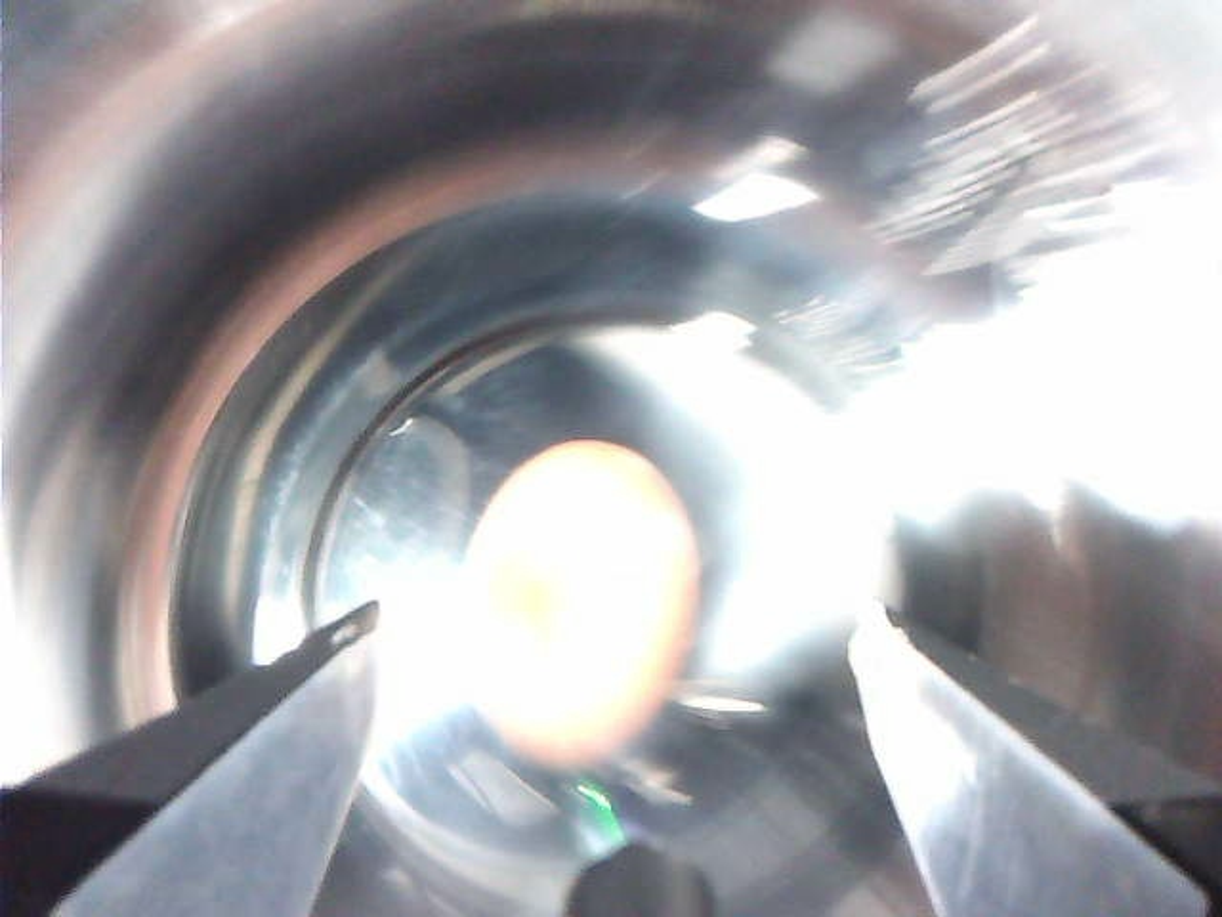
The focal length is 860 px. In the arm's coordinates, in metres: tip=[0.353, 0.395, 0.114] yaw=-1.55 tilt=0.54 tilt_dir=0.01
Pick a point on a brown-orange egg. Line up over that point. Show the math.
Brown-orange egg: at (583, 595)
Going straight down, the gripper lands at: (619, 614)
Gap right in the picture ≈ -0.009 m
Gap up in the picture ≈ 0.004 m
Picture right, in the arm's axes = (cos(yaw), sin(yaw)) = (cos(-1.55), sin(-1.55)) = (0.021, -1.000)
Picture up, in the arm's axes = (-sin(yaw), cos(yaw)) = (1.000, 0.021)
Move = gap right * picture right + gap up * picture up = -0.009 * (0.021, -1.000) + 0.004 * (1.000, 0.021) = (0.004, 0.009) m
Target = tip + move = (0.353, 0.395) + (0.004, 0.009) = (0.357, 0.404) m
Length of the move = sqrt(0.004^2 + 0.009^2) = 0.010 m
Lined up before the move (within 0.02 m)? 0.010 < 0.02, so yes
